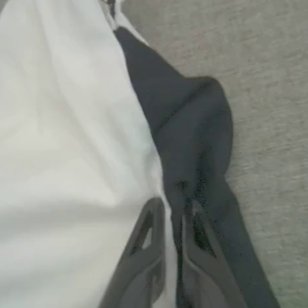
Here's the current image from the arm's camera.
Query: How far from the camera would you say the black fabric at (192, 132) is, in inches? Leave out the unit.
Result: 4.3
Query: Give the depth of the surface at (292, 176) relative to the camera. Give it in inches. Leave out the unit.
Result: 4.0
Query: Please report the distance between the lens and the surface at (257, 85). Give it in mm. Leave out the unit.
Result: 115
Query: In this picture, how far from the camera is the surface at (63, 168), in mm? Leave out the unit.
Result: 127
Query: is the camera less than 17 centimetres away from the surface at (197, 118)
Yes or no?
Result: Yes
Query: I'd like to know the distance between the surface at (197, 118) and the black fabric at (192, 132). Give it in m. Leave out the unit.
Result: 0.005
